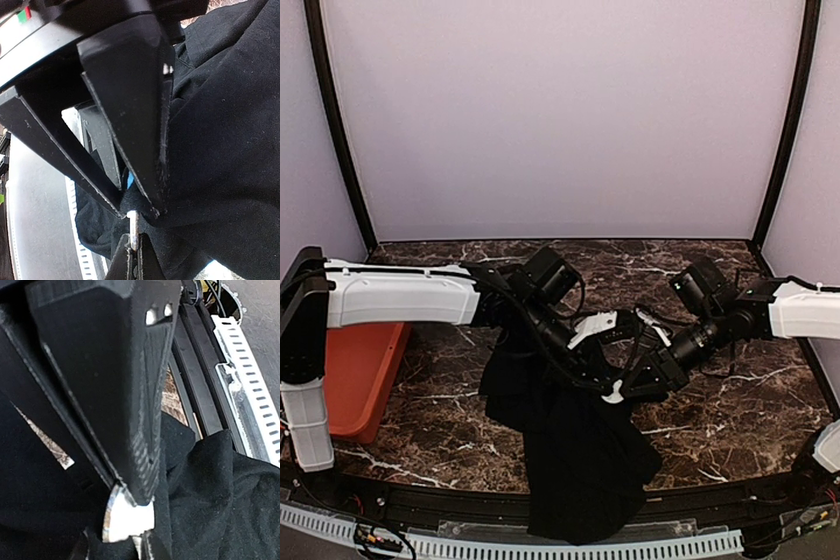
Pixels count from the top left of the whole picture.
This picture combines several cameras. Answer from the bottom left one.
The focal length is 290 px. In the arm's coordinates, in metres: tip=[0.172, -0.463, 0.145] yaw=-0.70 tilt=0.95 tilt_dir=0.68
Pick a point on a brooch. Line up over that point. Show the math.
Brooch: at (125, 522)
Spot straight below the gripper: (76, 537)
Error right in the picture ≈ -0.002 m
Error up in the picture ≈ 0.007 m
Picture right, in the arm's axes = (cos(yaw), sin(yaw)) = (cos(-0.70), sin(-0.70)) = (0.765, -0.644)
Picture up, in the arm's axes = (-sin(yaw), cos(yaw)) = (0.644, 0.765)
Move = error right * picture right + error up * picture up = -0.002 * (0.765, -0.644) + 0.007 * (0.644, 0.765) = (0.003, 0.007) m
Target = tip + move = (0.172, -0.463) + (0.003, 0.007) = (0.175, -0.456) m
Distance to move = sqrt(0.003^2 + 0.007^2) = 0.008 m
Lined up before the move (within 0.02 m)? 0.008 < 0.02, so yes
